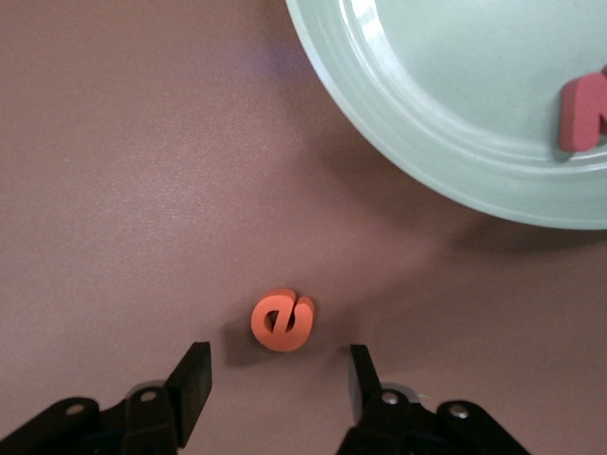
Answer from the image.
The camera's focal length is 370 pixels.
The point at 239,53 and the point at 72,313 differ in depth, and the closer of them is the point at 239,53.
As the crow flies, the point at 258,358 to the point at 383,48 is 0.14 metres.
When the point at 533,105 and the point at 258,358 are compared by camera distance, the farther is the point at 258,358.
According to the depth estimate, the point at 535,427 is 0.16 metres from the camera.
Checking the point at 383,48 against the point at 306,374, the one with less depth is the point at 383,48.
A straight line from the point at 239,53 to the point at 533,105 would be 0.11 metres long.
